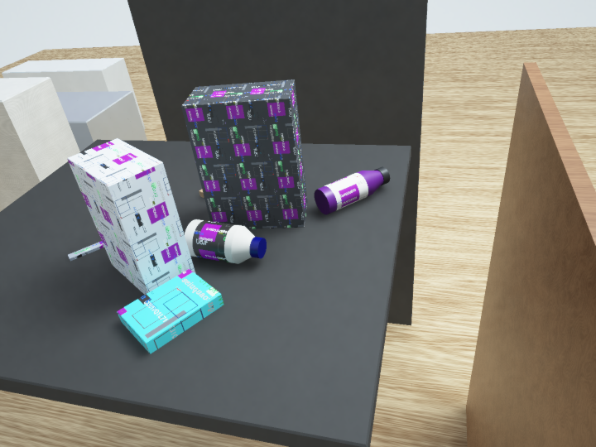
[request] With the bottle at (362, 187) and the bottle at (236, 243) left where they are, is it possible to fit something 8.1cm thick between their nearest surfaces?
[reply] Yes
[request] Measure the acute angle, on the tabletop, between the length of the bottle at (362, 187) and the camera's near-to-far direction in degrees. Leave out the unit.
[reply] 62
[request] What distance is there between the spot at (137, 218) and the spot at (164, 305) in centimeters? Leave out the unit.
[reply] 11.8
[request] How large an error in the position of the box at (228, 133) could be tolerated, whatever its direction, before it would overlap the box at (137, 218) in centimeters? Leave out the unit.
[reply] 8.1
